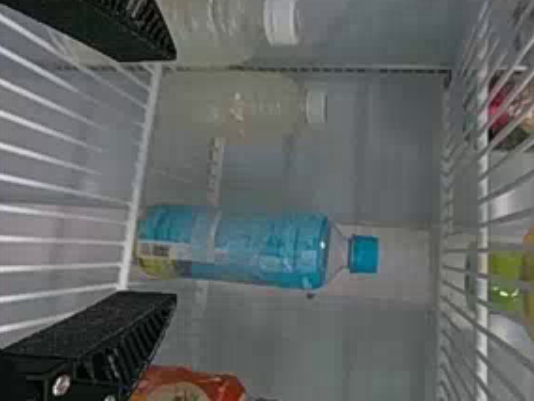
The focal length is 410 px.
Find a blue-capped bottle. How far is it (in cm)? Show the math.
Location: (288, 249)
Edge pixels: (138, 240), (377, 256)
Size in pixels = √((377 - 138)² + (256 - 240)²) = 240 px
True size ≈ 19.5 cm
Distance from the camera = focal length · true size / size in pixels = 410 · 19.5 / 240 = 33.3 cm
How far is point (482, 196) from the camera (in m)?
0.30
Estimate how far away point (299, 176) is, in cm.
51.6
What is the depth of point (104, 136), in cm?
41.3
